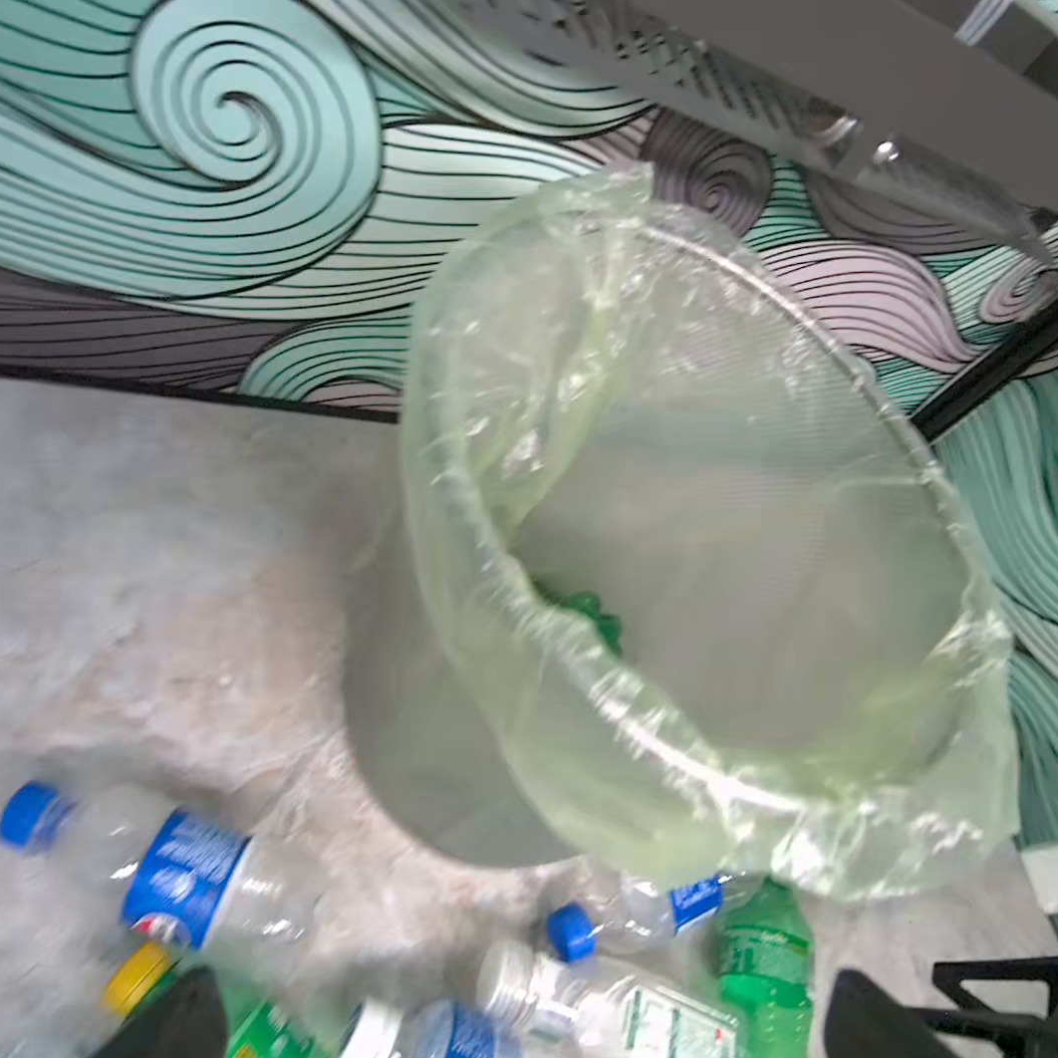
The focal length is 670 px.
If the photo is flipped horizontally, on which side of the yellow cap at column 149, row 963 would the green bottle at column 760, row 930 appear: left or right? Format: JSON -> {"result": "left"}
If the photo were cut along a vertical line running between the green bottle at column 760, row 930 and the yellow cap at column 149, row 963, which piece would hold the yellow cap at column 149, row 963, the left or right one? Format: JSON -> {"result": "left"}
